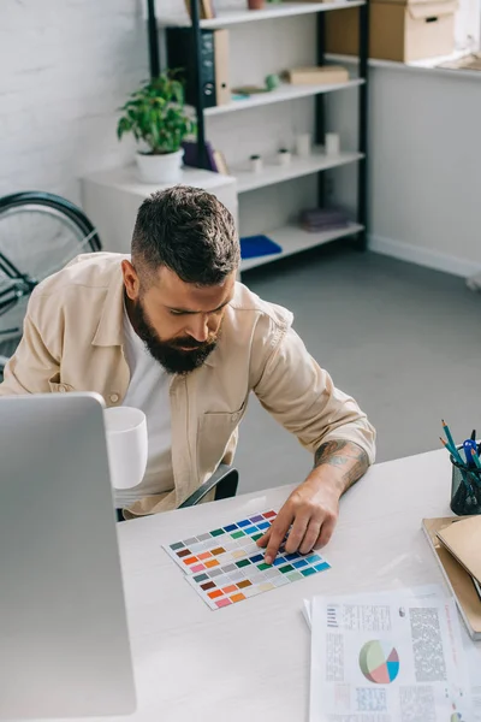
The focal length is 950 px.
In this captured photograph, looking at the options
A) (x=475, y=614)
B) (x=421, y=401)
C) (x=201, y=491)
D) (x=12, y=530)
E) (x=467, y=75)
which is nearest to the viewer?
(x=12, y=530)

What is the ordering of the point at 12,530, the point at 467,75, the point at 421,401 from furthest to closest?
the point at 467,75
the point at 421,401
the point at 12,530

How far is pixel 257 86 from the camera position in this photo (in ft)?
14.1

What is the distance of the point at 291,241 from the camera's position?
175 inches

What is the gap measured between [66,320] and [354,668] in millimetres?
764

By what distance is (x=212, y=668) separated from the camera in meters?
1.19

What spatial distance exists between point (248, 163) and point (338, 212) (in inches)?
21.1

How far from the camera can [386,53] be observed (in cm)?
426

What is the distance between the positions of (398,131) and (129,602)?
3.48m

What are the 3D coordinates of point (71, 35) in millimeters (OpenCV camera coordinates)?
(-629, -1211, 3535)

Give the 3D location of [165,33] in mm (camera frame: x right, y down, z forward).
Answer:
(-297, -1296, 3758)

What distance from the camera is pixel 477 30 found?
4652mm

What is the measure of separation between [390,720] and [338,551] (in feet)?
1.05

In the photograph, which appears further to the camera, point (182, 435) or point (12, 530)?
point (182, 435)

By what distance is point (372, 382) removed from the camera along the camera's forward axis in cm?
333

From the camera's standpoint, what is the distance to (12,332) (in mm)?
3656

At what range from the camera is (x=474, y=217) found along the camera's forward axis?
4156 millimetres

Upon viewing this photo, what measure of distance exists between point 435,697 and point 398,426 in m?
1.95

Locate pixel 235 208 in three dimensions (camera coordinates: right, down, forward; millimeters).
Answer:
(-21, -584, 3648)

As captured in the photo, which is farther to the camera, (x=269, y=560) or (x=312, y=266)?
(x=312, y=266)

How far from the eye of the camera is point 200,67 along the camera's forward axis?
3.60 metres

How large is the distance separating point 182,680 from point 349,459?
52 centimetres

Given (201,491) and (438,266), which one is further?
(438,266)
